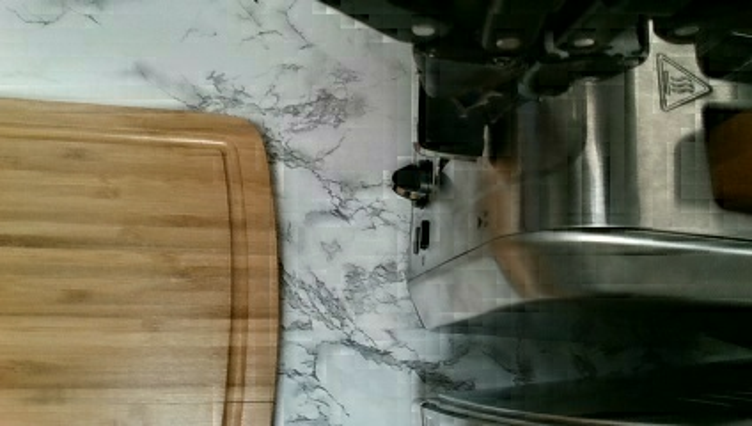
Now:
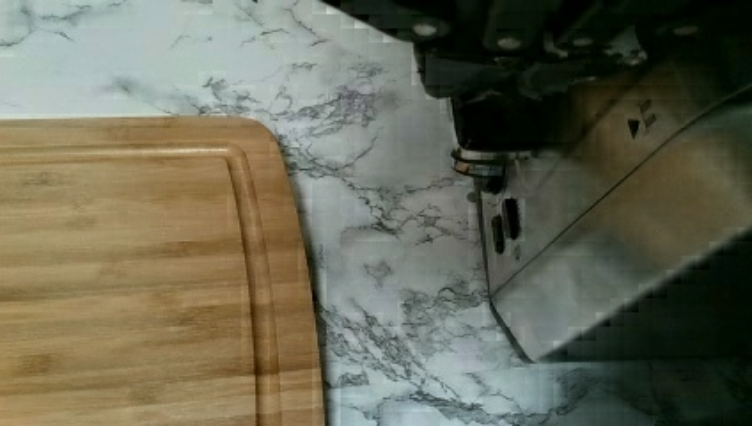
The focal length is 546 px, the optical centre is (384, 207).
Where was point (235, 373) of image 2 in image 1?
[216, 316]
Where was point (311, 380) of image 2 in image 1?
[270, 326]
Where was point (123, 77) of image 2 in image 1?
[141, 63]
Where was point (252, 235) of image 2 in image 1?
[237, 214]
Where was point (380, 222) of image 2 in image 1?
[337, 209]
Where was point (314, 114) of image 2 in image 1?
[296, 112]
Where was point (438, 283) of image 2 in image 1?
[375, 261]
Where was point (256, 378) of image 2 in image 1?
[231, 321]
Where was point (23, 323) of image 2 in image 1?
[65, 266]
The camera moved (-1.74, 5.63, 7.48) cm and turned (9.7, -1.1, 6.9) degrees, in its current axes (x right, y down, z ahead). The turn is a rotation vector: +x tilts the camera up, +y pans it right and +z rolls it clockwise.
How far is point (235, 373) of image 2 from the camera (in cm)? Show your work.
Match in image 1: (216, 316)
Lens distortion: small
Without the rotation = (216, 316) rotated by (-9.7, 1.1, -6.9) degrees = (239, 436)
Shift in y = 436 - 373 = 63 px
Pixels from centre = 436 - 207 = 229 px
Depth = (focal length × move down - pixels from centre × move ahead) / shift = (546 × 5.63 - 229 × 7.48) / 63 = (3073.98 - 1712.92) / 63 = 1361.06 / 63 = 21.6 cm
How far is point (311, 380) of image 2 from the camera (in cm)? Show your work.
Match in image 1: (270, 326)
Lens distortion: small
Without the rotation = (270, 326) rotated by (-9.7, 1.1, -6.9) degrees = (297, 440)
Shift in y = 440 - 380 = 60 px
Pixels from centre = 440 - 207 = 233 px
Depth = (focal length × move down - pixels from centre × move ahead) / shift = (546 × 5.63 - 233 × 7.48) / 60 = (3073.98 - 1742.84) / 60 = 1331.14 / 60 = 22.2 cm
